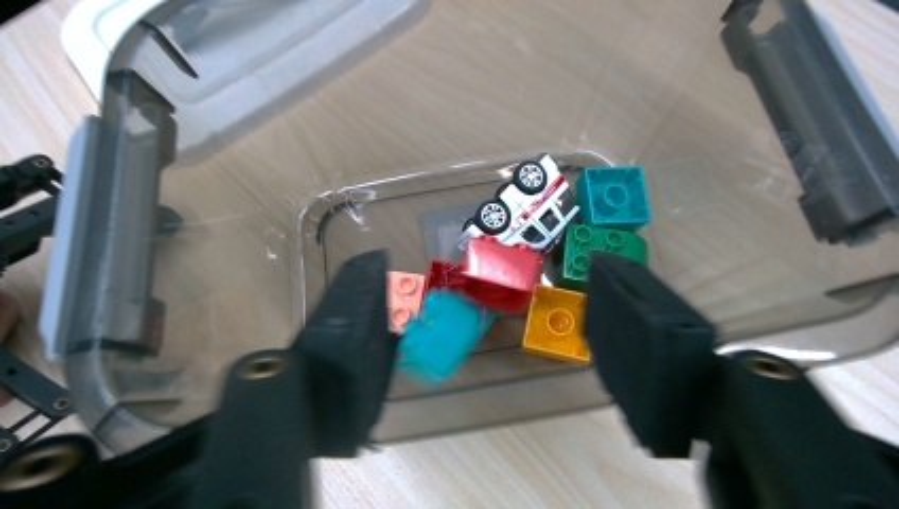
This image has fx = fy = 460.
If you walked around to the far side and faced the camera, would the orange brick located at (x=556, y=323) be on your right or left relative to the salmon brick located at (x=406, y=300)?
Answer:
left
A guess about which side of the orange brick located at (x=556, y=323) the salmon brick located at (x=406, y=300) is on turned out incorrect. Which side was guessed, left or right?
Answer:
right
